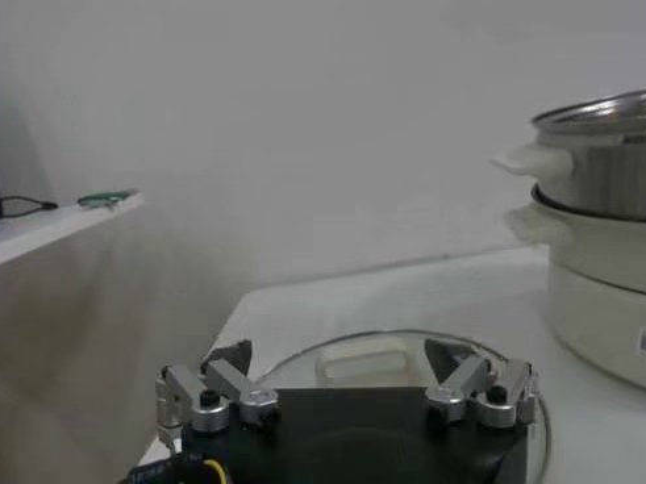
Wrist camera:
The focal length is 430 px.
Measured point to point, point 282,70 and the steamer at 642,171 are fifty-one centimetres apart.
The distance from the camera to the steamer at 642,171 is twenty-nine centimetres.
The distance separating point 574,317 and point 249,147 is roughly fifty-one centimetres.
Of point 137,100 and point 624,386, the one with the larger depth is point 137,100.
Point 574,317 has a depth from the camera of thirty-nine centimetres.
